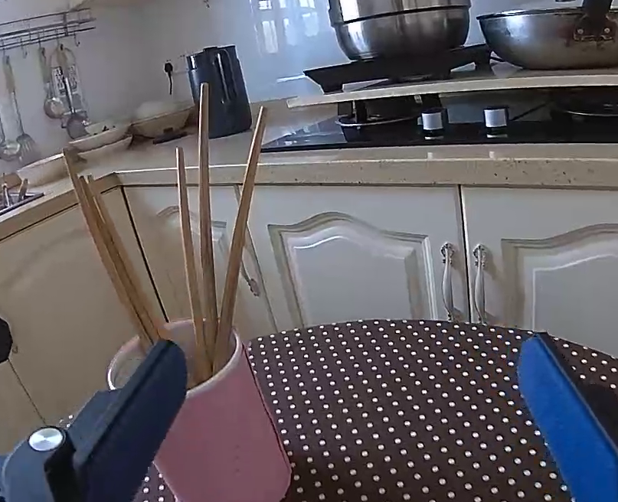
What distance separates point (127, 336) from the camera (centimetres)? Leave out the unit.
113.3
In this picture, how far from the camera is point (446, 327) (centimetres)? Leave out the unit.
40.5
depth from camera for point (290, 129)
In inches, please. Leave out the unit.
40.1
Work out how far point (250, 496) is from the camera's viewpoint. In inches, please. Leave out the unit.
10.1
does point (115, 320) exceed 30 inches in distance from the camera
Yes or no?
yes
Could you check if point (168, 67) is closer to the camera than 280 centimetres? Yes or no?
yes
